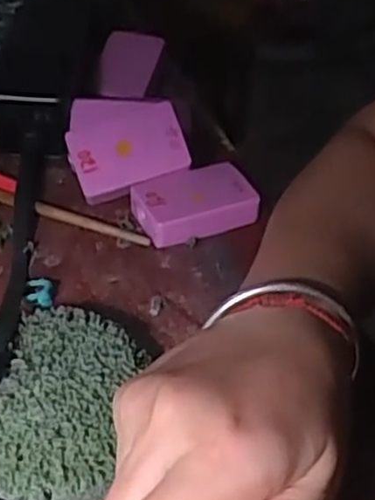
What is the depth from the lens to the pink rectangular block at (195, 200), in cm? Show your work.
Edge pixels: (135, 218), (254, 189)
Real size across the line of sight ≈ 7.4 cm
Size in the image = √((254 - 135)² + (218 - 189)²) = 122 px
Focal length ≈ 700 px
Distance = focal length × real size / size in the image = 700 × 7.4 / 122 = 42.5 cm
